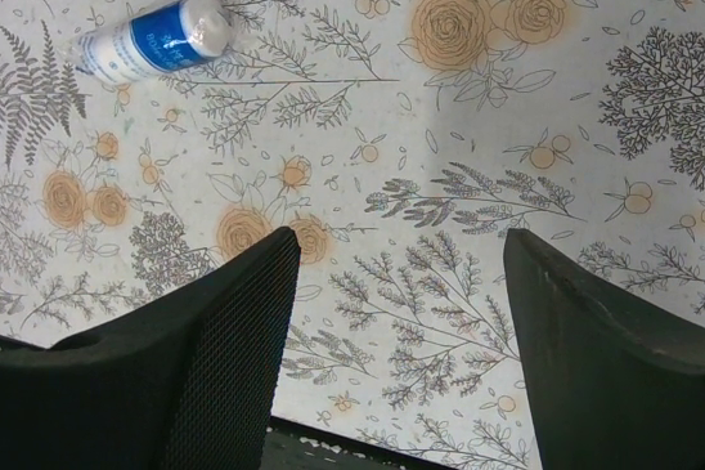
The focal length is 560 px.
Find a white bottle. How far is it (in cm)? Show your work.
Pixel: (176, 36)
Endpoints: (141, 16), (162, 74)
Size in the image = sqrt((162 - 141)**2 + (74 - 16)**2) = 62 px
Real size ~ 3.2 cm
Distance = focal length * real size / size in the image = 560 * 3.2 / 62 = 28.9 cm
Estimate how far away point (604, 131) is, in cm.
25.6
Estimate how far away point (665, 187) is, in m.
0.250
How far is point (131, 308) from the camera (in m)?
0.369
